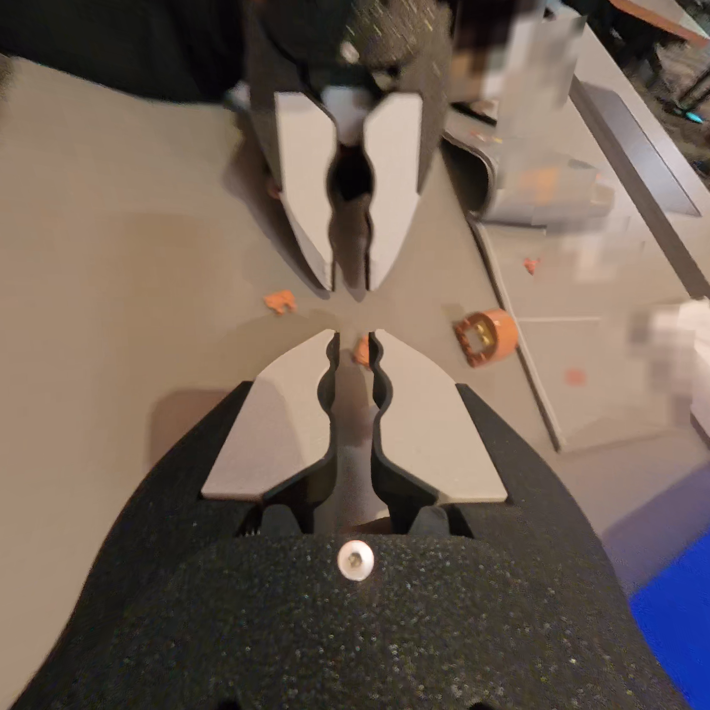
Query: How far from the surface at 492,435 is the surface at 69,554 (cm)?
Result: Around 16.0 centimeters.
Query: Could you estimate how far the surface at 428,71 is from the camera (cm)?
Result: Around 13.6 centimeters.
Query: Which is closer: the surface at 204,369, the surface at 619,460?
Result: The surface at 204,369.
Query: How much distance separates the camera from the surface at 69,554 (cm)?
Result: Around 11.5 centimeters.
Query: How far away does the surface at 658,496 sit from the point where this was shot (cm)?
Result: Around 19.9 centimeters.
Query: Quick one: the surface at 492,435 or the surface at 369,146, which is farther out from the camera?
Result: The surface at 369,146.
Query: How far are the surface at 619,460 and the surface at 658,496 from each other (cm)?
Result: Around 3.3 centimeters.
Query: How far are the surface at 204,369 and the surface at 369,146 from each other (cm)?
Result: Around 13.8 centimeters.
